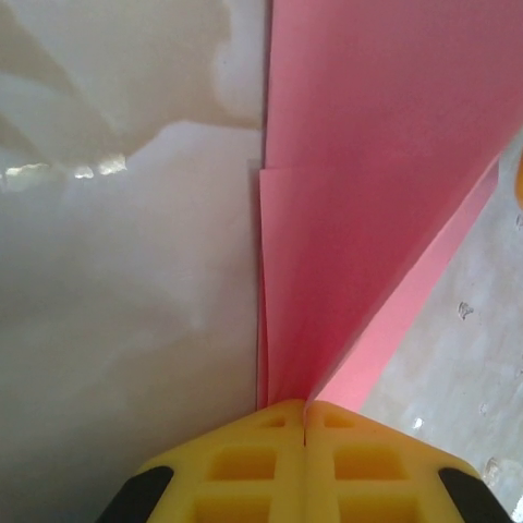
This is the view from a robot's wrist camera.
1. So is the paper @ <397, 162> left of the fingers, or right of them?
I'd say right.
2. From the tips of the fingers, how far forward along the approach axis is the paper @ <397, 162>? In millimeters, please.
Something like 18 millimeters.
